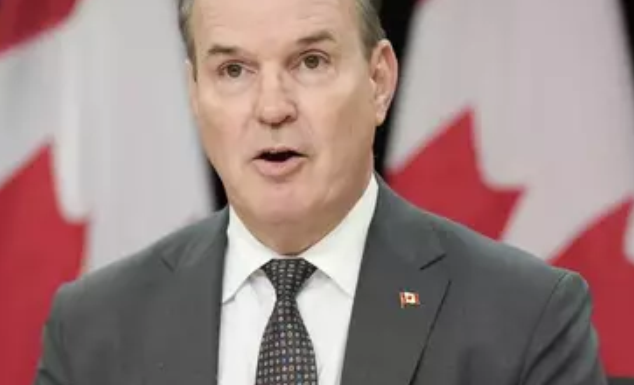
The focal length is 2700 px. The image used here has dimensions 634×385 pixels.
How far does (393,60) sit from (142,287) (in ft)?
1.60

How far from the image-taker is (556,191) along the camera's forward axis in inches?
234

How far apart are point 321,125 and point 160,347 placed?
414 mm

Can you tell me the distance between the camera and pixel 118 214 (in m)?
6.18

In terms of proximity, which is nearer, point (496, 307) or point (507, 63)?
point (496, 307)

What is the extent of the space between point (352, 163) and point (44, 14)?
272cm

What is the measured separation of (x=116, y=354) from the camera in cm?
373

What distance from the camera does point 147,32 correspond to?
6162 mm

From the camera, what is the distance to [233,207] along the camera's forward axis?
3790 millimetres

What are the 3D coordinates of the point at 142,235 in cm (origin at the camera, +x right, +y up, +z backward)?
(-40, -10, -621)

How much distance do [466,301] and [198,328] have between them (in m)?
0.38

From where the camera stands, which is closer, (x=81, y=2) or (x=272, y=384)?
(x=272, y=384)

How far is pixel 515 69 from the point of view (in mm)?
5984

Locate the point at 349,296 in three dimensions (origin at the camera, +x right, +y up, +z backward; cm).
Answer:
(4, -14, -372)

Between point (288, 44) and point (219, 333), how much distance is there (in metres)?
0.48

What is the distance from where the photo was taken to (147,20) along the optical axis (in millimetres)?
6154

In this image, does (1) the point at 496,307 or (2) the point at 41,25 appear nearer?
(1) the point at 496,307

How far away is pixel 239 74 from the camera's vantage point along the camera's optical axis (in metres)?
3.58

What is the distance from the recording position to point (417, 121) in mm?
6061

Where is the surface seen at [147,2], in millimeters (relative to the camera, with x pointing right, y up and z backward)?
(-385, 433, -6154)

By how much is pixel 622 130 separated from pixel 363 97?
2.37m
